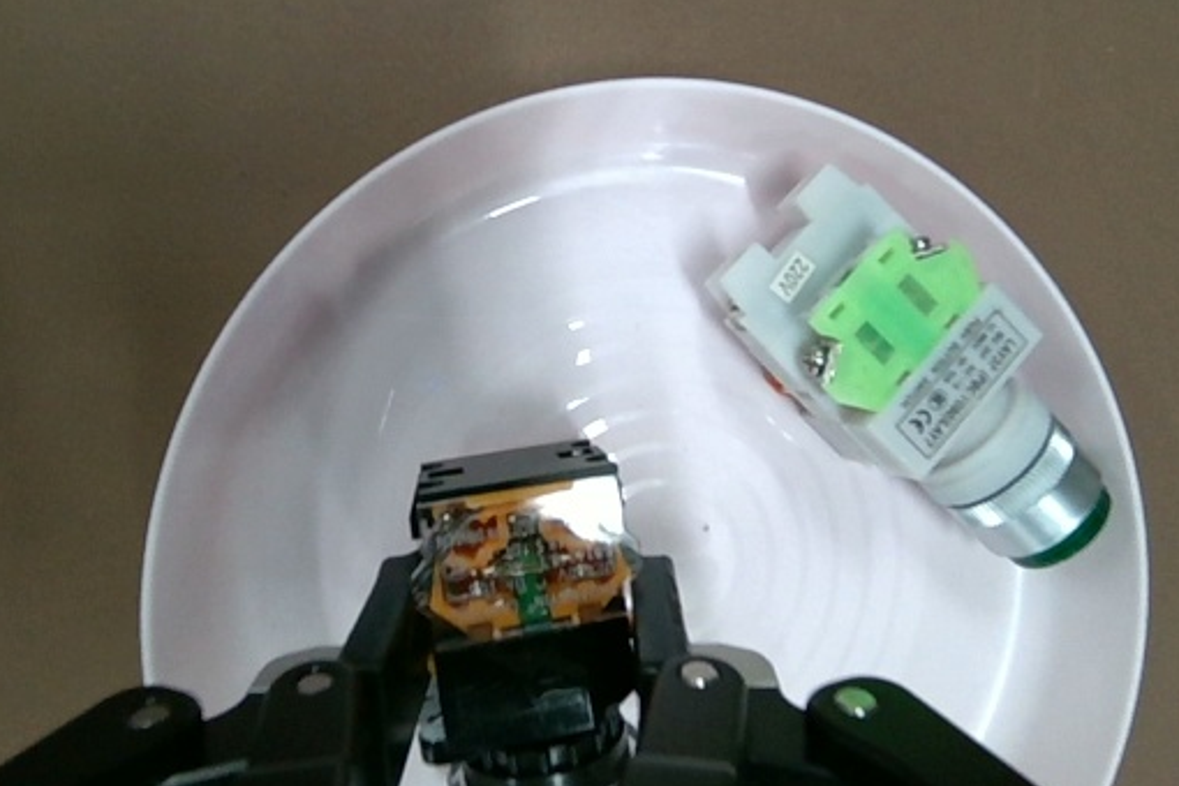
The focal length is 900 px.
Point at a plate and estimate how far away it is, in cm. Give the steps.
Position in the image: (495, 292)
Edges: (204, 364), (1136, 479)
Size in pixels = √((1136 − 204)² + (479 − 364)²) = 939 px
True size ≈ 17.5 cm
Depth = focal length × true size ÷ size in pixels = 900 × 17.5 ÷ 939 = 16.8 cm
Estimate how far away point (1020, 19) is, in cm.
19.7
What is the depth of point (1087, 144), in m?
0.198
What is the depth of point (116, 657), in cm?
16.2
